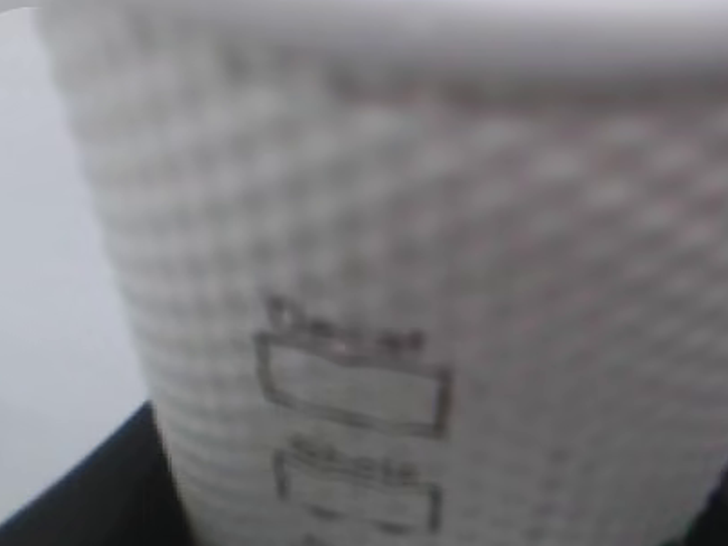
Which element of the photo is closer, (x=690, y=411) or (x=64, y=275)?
(x=690, y=411)

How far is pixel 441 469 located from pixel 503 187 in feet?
0.084

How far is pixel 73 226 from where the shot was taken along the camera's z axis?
46.0 cm

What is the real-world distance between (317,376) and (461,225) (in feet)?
0.058

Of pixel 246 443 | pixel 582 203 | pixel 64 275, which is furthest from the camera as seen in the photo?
pixel 64 275

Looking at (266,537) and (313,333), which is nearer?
(313,333)

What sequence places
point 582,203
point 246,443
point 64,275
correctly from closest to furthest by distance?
point 582,203 → point 246,443 → point 64,275

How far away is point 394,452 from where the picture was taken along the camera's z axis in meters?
0.069

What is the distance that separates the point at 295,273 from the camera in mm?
60

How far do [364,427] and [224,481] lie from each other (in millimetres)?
20

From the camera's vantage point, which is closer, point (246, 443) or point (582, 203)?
point (582, 203)

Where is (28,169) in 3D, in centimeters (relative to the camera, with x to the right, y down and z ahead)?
(-18.8, -5.9, 50.6)

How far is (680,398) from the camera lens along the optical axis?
0.222 ft

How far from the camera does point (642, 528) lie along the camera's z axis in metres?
0.081

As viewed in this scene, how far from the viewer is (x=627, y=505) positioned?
0.076m

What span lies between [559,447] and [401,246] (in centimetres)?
2.2

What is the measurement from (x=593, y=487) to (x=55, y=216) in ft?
1.434

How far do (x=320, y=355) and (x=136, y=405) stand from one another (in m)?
0.314

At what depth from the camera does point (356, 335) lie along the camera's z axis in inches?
2.43

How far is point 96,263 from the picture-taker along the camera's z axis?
43.6cm

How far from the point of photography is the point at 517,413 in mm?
65

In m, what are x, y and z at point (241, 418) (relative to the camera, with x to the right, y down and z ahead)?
(-0.010, 0.012, 0.073)

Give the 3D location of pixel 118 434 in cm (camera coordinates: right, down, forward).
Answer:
(-2.8, 1.8, 10.4)
